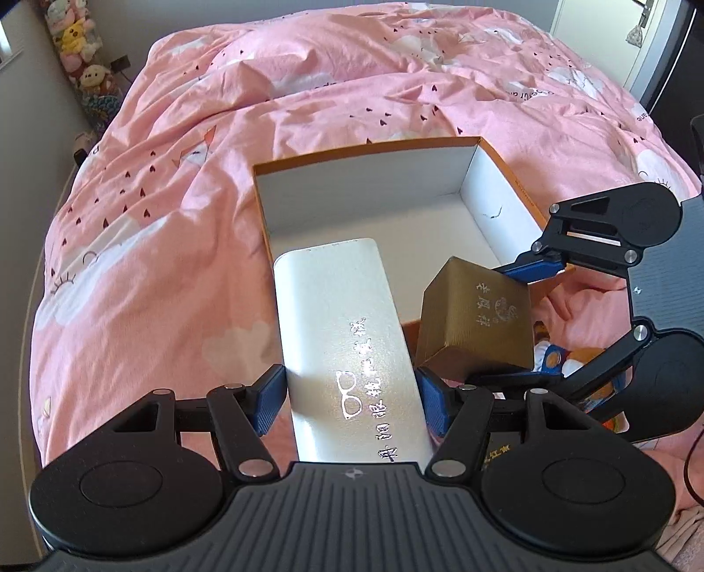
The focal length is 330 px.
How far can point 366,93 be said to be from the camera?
0.539 metres

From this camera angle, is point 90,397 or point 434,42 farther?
point 434,42

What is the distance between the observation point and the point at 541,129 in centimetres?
40.9

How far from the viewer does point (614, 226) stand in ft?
0.428

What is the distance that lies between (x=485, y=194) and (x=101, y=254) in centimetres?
50.6

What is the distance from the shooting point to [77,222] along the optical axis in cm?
36.0

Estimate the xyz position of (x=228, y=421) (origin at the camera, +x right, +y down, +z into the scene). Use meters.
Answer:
(-0.033, 0.033, 0.077)

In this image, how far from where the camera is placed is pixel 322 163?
1.129 feet

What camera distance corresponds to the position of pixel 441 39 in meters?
0.683

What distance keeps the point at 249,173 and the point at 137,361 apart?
0.292 meters

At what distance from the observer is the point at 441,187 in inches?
17.59

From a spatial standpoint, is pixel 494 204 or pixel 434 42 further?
pixel 434 42

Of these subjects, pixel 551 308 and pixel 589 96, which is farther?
pixel 589 96

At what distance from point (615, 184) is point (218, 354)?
0.563 metres

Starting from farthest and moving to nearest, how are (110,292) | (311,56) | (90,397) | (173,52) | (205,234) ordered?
(173,52) → (311,56) → (205,234) → (110,292) → (90,397)

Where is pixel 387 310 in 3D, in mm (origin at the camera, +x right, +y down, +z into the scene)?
(15, 7, 143)

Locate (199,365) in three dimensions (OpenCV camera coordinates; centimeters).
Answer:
(-13.3, 6.2, 25.6)

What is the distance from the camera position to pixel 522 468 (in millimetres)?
55

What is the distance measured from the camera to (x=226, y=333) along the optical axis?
1.030 feet

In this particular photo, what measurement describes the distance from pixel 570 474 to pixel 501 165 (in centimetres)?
38.3

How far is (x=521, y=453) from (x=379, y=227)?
392 mm

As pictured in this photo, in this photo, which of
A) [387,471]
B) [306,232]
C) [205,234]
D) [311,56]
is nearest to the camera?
[387,471]

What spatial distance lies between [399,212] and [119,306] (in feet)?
1.194
